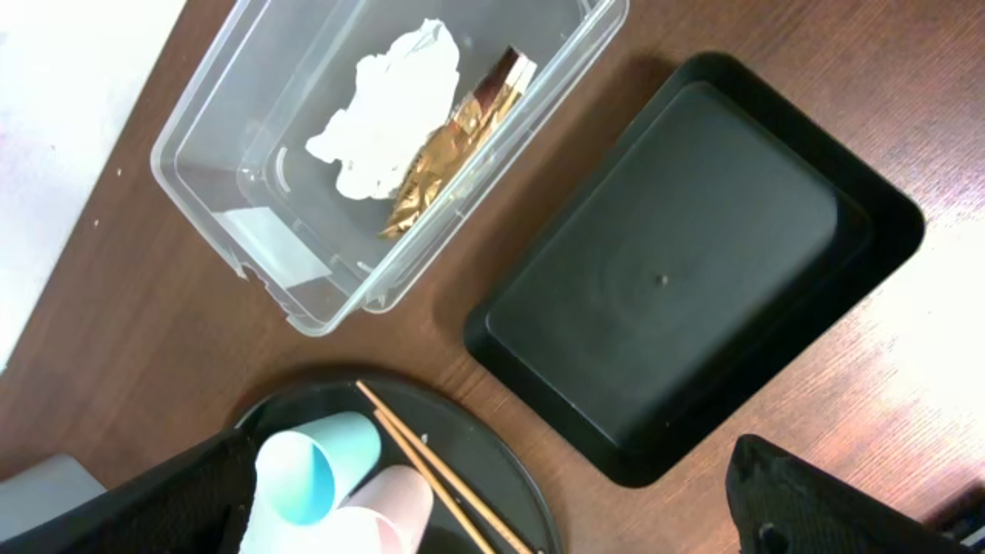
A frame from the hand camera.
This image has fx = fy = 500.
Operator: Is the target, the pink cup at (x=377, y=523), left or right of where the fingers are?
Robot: To center on the pink cup at (x=377, y=523), the arm must translate left.
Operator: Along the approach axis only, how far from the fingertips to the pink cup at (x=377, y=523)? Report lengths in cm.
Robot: In the gripper's forward direction, the gap from the tips to the pink cup at (x=377, y=523) measures 21.6cm.
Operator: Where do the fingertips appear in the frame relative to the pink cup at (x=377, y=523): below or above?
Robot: The fingertips appear above the pink cup at (x=377, y=523) in the frame.
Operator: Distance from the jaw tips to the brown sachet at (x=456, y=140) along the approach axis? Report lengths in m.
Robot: The approach-axis offset between the TCP and the brown sachet at (x=456, y=140) is 0.309m.
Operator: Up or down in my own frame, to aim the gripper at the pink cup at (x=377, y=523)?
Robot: In the end effector's frame, the vertical direction toward the pink cup at (x=377, y=523) is down.
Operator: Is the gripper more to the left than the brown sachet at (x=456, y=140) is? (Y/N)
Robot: N
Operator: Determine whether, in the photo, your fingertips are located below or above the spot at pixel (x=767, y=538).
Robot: The fingertips appear above the spot at pixel (x=767, y=538) in the photo.
